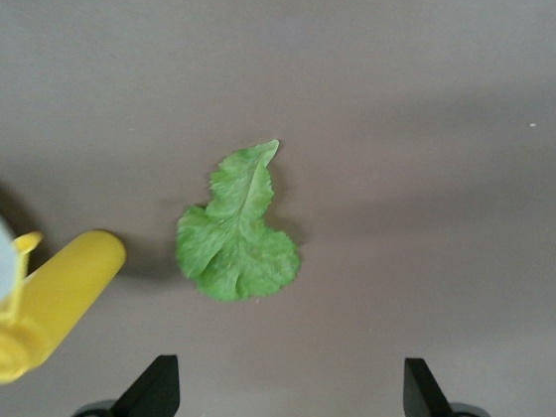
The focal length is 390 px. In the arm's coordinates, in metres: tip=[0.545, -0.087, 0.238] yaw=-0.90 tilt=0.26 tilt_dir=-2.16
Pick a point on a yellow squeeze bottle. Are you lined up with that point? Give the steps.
Yellow squeeze bottle: at (47, 302)
Where the gripper would land: (287, 207)
Gap right in the image ≈ -0.167 m
Gap up in the image ≈ -0.023 m
Image right, in the arm's axes = (cos(yaw), sin(yaw)) = (cos(-0.90), sin(-0.90)) = (0.622, -0.783)
Image up, in the arm's axes = (-sin(yaw), cos(yaw)) = (0.783, 0.622)
Move = gap right · image right + gap up · image up = -0.167 · (0.622, -0.783) + (-0.023) · (0.783, 0.622) = (-0.122, 0.116) m
Target = tip + move = (0.545, -0.087) + (-0.122, 0.116) = (0.423, 0.029) m
Distance to move = √((-0.122)² + 0.116²) = 0.168 m
Lined up (within 0.02 m)? 0.168 ≥ 0.02, so no
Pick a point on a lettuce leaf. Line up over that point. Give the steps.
Lettuce leaf: at (236, 259)
Where the gripper would land: (287, 207)
Gap right in the image ≈ -0.052 m
Gap up in the image ≈ -0.047 m
Image right, in the arm's axes = (cos(yaw), sin(yaw)) = (cos(-0.90), sin(-0.90)) = (0.622, -0.783)
Image up, in the arm's axes = (-sin(yaw), cos(yaw)) = (0.783, 0.622)
Move = gap right · image right + gap up · image up = -0.052 · (0.622, -0.783) + (-0.047) · (0.783, 0.622) = (-0.069, 0.011) m
Target = tip + move = (0.545, -0.087) + (-0.069, 0.011) = (0.476, -0.076) m
Distance to move = √((-0.069)² + 0.011²) = 0.070 m
Lined up to begin with (within 0.02 m)? 0.070 ≥ 0.02, so no
